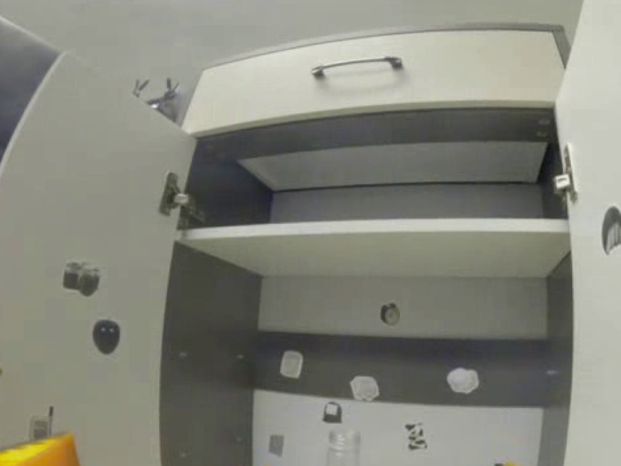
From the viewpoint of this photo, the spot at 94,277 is 36.9 cm away.
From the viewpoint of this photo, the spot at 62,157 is 32.9 cm away.
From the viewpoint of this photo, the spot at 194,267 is 55.2 cm away.
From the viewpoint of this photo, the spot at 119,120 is 39.8 cm away.
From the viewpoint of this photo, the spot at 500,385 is 59.2 cm away.
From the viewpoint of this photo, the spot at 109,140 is 38.9 cm away.
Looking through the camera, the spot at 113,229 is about 39.8 cm away.
